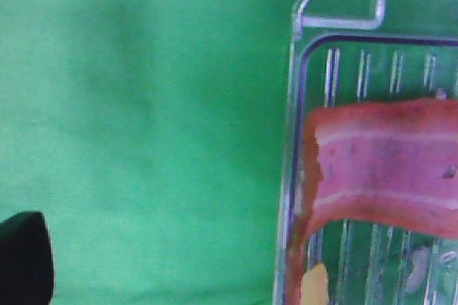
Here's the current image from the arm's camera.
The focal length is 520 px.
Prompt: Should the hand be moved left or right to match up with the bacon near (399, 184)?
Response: right

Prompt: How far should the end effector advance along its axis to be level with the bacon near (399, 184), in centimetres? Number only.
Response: 5.9

